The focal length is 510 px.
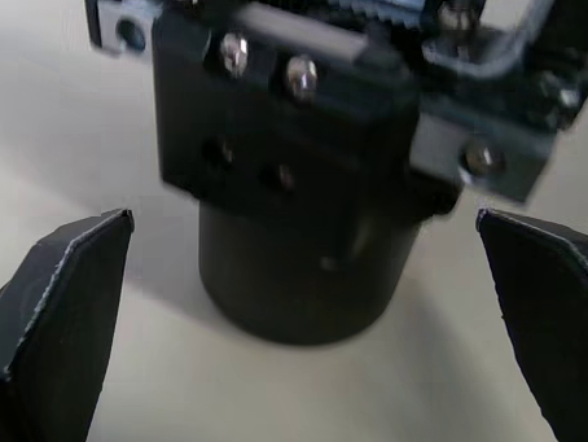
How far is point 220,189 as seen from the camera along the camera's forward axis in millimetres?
77

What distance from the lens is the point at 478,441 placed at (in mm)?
98

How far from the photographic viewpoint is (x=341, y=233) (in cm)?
7.2

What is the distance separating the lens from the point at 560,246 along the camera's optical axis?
0.08 m

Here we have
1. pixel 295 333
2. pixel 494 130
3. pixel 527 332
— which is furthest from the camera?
pixel 295 333

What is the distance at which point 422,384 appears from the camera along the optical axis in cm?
10.6

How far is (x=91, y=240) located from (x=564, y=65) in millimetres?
71

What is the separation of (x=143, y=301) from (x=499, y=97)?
82mm

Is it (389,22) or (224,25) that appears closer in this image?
(224,25)

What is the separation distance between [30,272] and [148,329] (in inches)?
1.63

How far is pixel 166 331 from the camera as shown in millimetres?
107

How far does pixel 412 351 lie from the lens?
0.365ft

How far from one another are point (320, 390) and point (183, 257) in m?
0.04

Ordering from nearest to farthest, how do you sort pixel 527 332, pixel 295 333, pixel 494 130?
pixel 494 130, pixel 527 332, pixel 295 333

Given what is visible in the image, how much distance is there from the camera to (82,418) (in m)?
0.07

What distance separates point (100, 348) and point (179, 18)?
0.06m

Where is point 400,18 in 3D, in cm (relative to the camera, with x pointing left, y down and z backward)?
(-1.9, -3.5, -8.8)

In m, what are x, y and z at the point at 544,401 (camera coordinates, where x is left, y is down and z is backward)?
(-0.038, 0.027, -0.080)

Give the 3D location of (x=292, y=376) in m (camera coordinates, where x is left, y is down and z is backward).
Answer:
(0.001, 0.031, -0.104)

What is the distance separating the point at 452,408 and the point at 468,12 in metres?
0.07

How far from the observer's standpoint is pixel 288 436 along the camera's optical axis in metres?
0.09

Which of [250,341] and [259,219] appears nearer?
[259,219]

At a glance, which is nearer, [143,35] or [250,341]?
[143,35]
